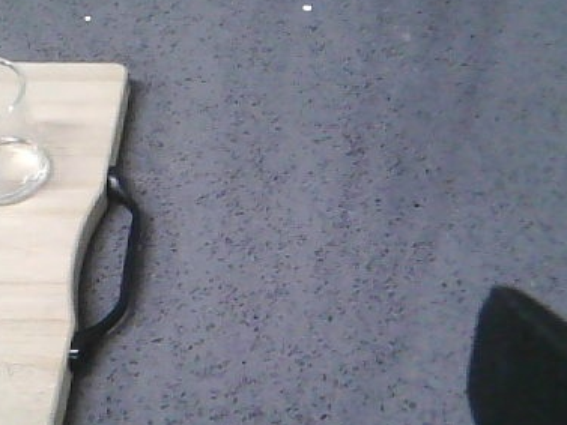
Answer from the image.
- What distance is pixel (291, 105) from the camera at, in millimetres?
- 441 millimetres.
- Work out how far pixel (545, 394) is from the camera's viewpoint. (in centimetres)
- 10.0 centimetres.
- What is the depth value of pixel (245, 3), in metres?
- 0.506 metres.
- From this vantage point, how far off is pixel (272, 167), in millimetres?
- 410 millimetres.
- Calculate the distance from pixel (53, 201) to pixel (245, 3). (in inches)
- 8.5 inches.
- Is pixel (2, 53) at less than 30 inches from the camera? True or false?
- True.
